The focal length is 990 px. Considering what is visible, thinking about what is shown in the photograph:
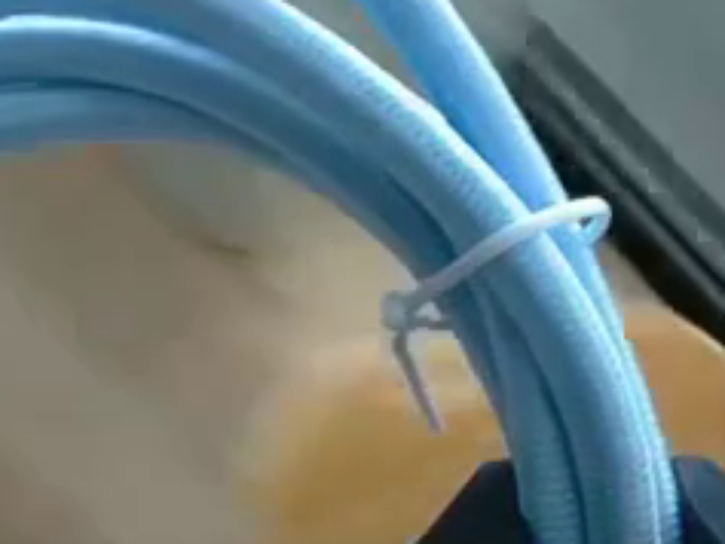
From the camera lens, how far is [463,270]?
9.2cm

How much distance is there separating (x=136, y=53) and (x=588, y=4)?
72.52 inches

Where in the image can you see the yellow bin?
(463, 463)

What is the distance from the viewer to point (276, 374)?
1.004 ft

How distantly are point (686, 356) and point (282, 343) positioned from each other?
0.124 metres

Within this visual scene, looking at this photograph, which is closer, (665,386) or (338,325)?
(665,386)

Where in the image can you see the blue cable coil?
(160, 200)

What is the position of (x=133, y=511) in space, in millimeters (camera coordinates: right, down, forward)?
(-60, 64, 271)

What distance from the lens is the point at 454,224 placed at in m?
0.092

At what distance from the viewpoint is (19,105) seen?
112 millimetres

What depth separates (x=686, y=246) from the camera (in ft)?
1.214

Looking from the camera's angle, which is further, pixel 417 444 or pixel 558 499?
pixel 417 444

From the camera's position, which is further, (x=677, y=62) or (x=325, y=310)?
(x=677, y=62)

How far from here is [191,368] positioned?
29.9 centimetres

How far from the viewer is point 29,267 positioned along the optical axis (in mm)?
301

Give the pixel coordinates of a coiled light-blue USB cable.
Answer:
[99,200]

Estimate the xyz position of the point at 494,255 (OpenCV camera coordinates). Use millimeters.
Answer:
(12, -2, 91)

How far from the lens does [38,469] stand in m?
0.271

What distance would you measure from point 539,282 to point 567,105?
31.3cm

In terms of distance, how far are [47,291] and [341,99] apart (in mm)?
221
